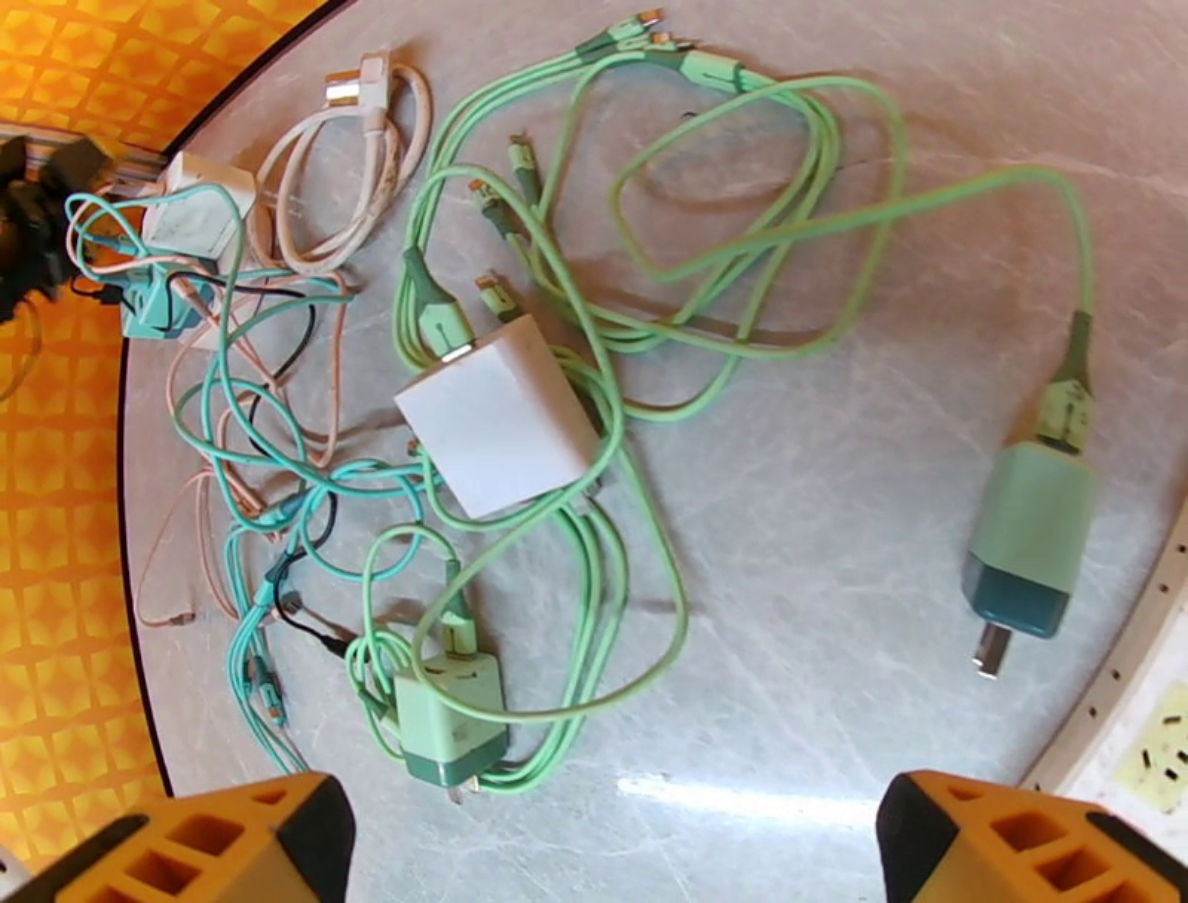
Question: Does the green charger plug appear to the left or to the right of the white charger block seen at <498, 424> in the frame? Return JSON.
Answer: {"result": "right"}

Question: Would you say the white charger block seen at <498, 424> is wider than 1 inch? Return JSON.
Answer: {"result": true}

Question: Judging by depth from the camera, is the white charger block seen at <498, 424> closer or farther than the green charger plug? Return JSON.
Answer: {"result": "farther"}

